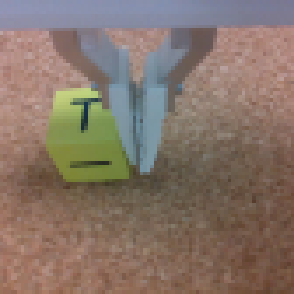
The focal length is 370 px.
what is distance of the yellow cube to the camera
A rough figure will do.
Looks like 17 cm.

